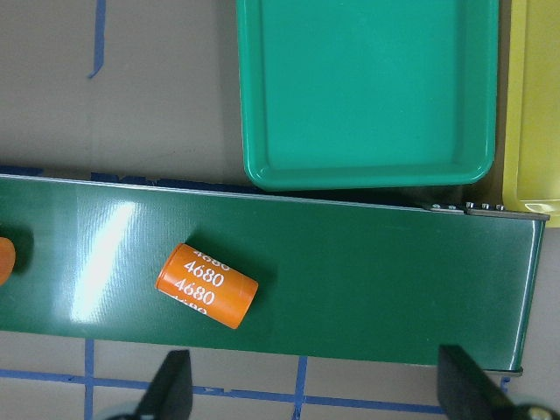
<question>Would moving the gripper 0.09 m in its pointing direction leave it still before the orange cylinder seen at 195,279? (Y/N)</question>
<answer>Y</answer>
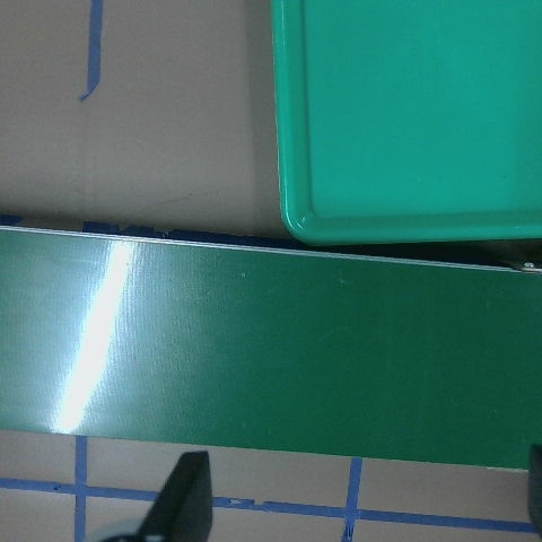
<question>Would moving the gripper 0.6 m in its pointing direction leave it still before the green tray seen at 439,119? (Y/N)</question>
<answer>N</answer>
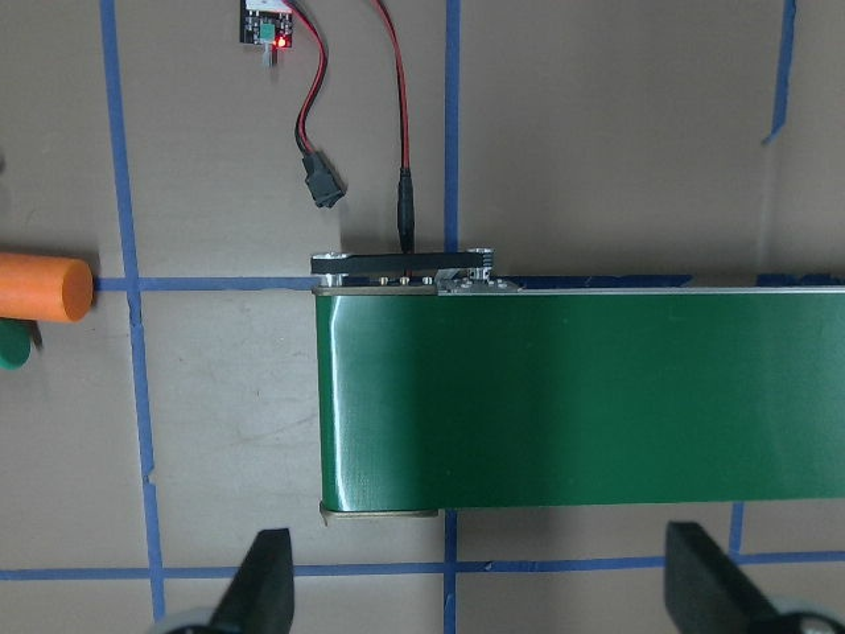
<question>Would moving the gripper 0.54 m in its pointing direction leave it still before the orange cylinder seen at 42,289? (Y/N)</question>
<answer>N</answer>
